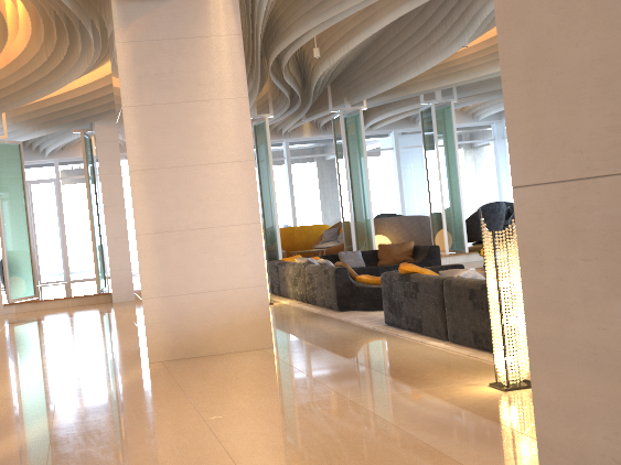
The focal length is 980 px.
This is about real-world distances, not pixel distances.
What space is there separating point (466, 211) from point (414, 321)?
19.4m

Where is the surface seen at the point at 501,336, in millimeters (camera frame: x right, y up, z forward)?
(1238, -679, 6456)

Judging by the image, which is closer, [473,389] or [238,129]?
[473,389]

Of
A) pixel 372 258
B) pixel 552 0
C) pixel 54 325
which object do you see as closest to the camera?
pixel 552 0

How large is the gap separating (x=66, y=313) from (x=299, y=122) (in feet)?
28.1

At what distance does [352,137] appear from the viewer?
20837mm

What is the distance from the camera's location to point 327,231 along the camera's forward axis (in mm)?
23809

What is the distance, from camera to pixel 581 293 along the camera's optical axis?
44.9 inches

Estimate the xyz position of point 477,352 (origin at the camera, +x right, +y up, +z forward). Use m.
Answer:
(1.36, -0.98, 8.10)

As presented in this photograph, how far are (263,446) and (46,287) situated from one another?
1995 cm

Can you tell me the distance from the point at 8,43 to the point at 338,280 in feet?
18.4

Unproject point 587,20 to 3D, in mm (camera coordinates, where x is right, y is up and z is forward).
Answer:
(295, 227, 1069)

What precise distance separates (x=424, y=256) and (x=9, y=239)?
8.08m

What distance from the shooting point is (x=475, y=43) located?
16875 mm

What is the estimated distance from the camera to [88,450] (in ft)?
18.8

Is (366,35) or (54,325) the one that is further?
(54,325)

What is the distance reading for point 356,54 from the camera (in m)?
16.6

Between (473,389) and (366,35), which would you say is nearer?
(473,389)

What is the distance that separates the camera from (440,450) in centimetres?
502

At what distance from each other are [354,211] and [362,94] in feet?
9.18

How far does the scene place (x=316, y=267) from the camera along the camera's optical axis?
13.5 metres

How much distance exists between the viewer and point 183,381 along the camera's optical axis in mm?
8048

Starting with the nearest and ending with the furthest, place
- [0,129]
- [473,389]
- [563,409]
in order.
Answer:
[563,409], [473,389], [0,129]
